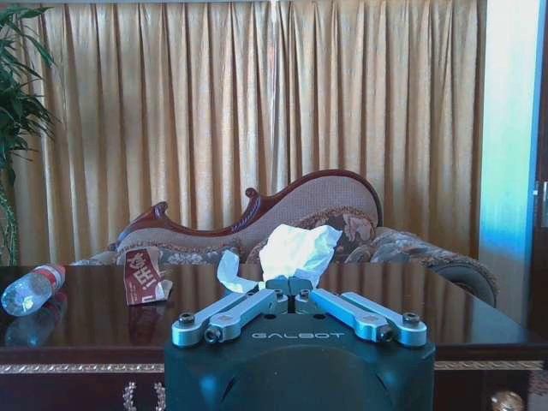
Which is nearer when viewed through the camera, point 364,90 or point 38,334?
point 38,334

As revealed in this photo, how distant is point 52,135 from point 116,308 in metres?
2.502

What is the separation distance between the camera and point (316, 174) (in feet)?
6.880

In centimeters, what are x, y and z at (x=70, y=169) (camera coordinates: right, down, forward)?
(-155.5, -29.5, 258.6)

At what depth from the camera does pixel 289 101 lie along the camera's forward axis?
8.458 feet

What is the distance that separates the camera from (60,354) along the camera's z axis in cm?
48.8

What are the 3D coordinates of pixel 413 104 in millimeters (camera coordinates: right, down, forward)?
(1124, -809, 2617)

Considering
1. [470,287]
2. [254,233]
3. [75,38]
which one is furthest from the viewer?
[75,38]

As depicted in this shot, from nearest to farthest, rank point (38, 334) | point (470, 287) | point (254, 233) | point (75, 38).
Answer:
1. point (38, 334)
2. point (470, 287)
3. point (254, 233)
4. point (75, 38)

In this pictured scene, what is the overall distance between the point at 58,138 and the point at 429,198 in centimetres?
292.4

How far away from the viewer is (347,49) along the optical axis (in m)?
2.573

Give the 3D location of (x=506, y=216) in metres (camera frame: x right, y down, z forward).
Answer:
(1.404, 0.055, 1.979)

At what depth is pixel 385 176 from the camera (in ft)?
8.672

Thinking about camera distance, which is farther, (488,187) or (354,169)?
(354,169)

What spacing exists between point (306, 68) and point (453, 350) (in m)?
2.440

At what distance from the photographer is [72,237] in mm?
2647

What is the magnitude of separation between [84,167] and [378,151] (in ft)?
7.531

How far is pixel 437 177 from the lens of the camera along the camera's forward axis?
8.713ft

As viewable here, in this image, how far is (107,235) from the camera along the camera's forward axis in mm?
2674

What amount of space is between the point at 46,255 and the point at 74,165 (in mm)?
755

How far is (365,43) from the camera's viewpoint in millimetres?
2569

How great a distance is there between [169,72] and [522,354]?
2.667 m

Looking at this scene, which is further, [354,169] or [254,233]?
[354,169]
